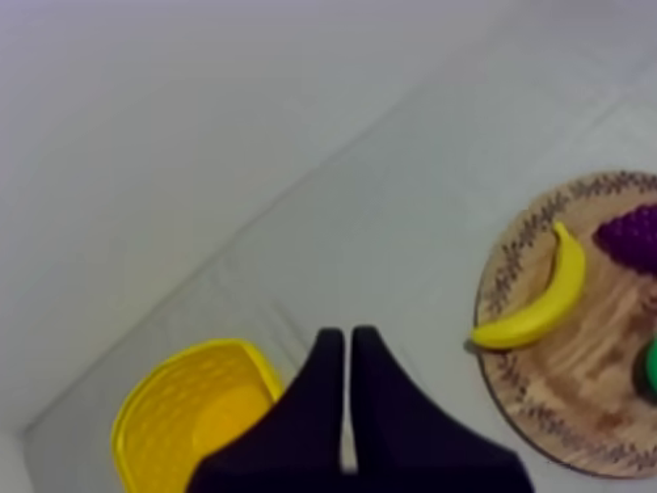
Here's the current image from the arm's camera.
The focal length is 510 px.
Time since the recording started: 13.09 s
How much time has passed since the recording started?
13.09 seconds
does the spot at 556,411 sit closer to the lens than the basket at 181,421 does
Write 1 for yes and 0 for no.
1
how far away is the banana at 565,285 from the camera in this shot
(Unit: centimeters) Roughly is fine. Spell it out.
Forty-five centimetres
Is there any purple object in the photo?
Yes, there is a bumpy purple object near the right edge.
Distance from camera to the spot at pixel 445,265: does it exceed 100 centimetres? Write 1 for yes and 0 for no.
0
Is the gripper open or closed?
The gripper looks nearly closed, with only a narrow gap between its fingers.
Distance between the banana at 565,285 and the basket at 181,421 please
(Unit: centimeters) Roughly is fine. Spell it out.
Forty-three centimetres
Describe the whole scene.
A dark gripper reaches in from the bottom over a pale surface, with a yellow basket to its left. On the right is a round, tan plate or board with a patterned rim, partly cut off by the photo's edge. It holds a yellow banana, a purple bunch that looks like grapes, and part of a green object.
